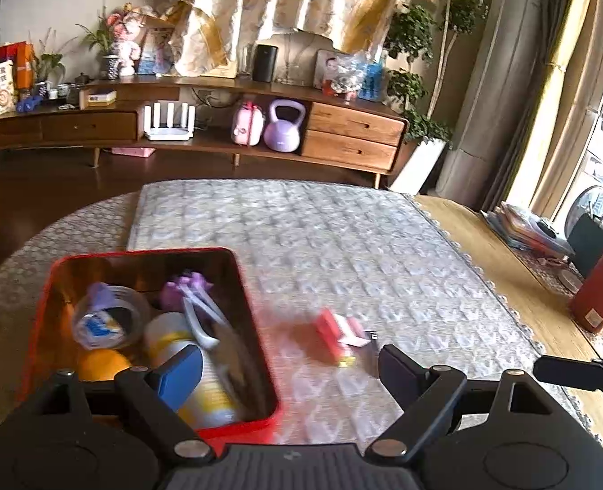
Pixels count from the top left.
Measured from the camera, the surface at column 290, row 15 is 56 in away.
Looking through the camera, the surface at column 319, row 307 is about 15 in away.
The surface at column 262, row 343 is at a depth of 9 in.
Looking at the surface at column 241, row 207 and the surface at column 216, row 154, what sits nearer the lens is the surface at column 241, row 207.
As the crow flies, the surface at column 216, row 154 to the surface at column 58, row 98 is 41 in.
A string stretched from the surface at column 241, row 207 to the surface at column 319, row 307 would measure 8 in.
